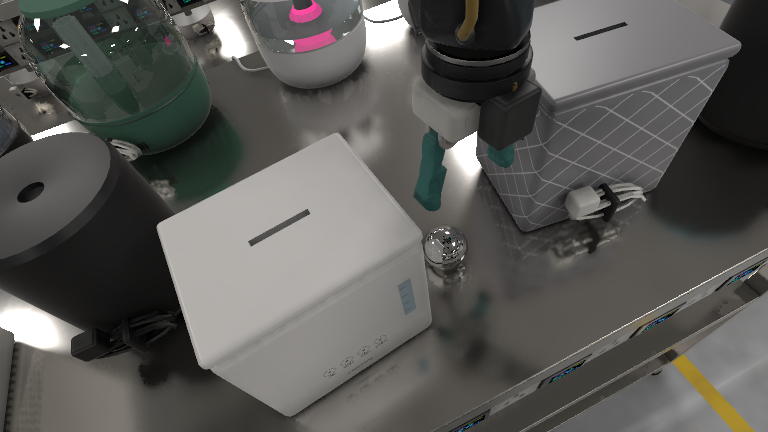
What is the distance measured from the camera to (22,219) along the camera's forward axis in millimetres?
352

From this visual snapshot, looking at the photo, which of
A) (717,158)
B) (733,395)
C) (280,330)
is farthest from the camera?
(733,395)

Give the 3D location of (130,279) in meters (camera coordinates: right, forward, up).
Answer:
(-0.245, 0.403, -0.061)

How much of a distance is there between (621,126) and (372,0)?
5.408ft

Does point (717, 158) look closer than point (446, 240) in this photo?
No

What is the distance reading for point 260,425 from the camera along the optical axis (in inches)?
15.67

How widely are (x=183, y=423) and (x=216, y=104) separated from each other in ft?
1.655

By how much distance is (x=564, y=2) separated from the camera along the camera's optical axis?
1.332ft

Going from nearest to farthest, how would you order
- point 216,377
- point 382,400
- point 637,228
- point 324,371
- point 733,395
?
point 324,371, point 382,400, point 216,377, point 637,228, point 733,395

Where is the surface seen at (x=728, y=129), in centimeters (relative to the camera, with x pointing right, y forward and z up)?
(41.6, 50.2, 10.4)

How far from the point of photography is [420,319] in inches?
15.72

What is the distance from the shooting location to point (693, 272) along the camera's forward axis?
1.396 ft

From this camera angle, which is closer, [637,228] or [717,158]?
[637,228]

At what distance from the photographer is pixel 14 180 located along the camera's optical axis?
38.5 centimetres

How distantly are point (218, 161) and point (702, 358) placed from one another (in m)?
1.551

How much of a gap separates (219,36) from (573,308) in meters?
1.835

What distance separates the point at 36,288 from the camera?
358 mm

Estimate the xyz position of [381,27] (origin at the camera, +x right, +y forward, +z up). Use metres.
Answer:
(-0.005, 0.780, 0.353)

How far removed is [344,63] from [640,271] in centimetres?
49.8

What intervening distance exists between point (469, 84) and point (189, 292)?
0.231 m

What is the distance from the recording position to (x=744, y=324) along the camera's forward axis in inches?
54.19

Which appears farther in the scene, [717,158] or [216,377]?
[717,158]

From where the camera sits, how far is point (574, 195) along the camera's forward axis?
0.421 m
